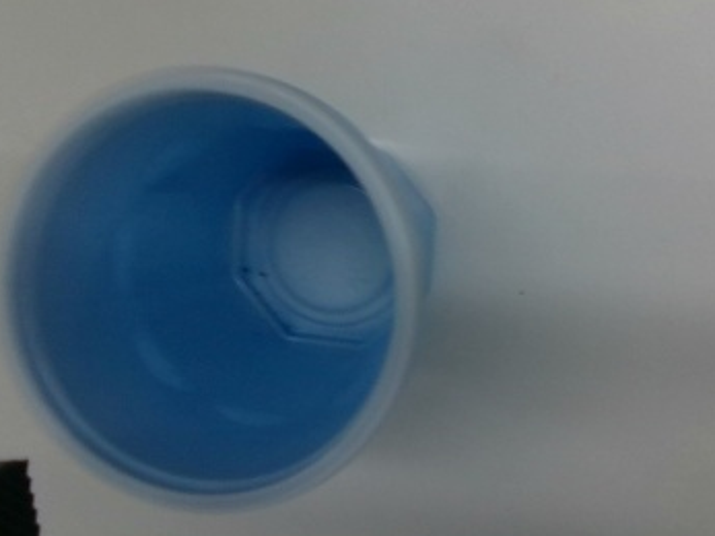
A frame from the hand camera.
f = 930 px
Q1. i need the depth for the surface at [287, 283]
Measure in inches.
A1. 9.0

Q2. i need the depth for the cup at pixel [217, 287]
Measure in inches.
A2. 8.6

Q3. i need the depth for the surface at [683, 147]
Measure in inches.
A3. 8.3

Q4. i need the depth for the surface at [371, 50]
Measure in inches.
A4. 8.9

